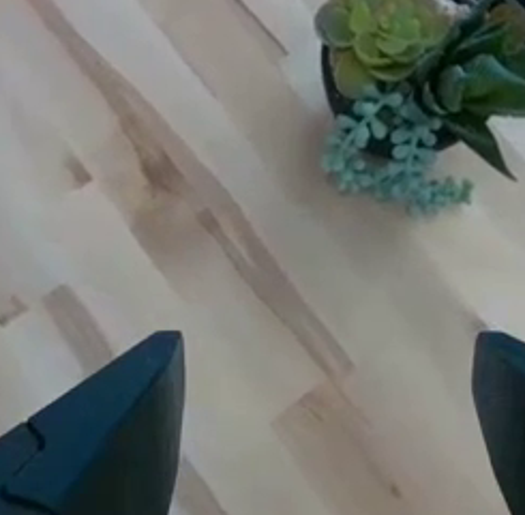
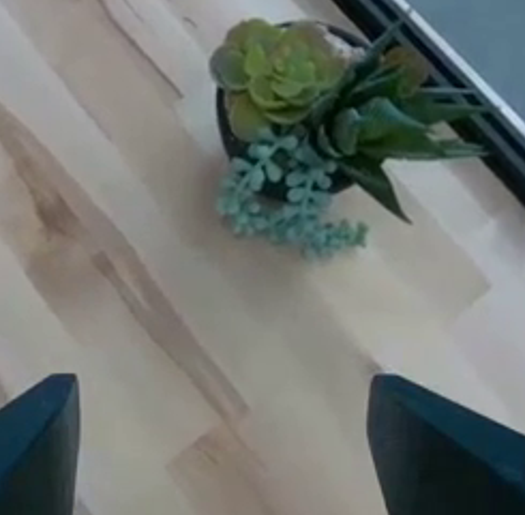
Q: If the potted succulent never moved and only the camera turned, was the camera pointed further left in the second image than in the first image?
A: no
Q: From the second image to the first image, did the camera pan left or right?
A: left
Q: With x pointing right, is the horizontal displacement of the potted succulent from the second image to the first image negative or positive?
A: positive
